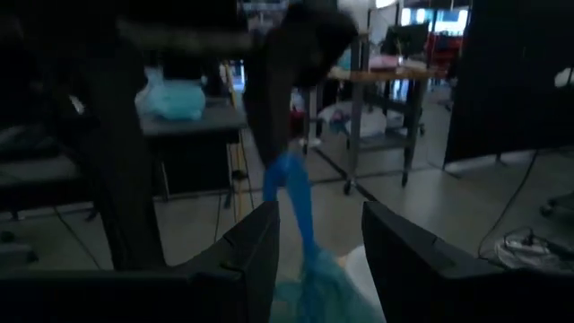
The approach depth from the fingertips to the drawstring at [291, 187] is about 35 mm.
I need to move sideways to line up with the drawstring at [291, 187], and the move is 9 mm left.
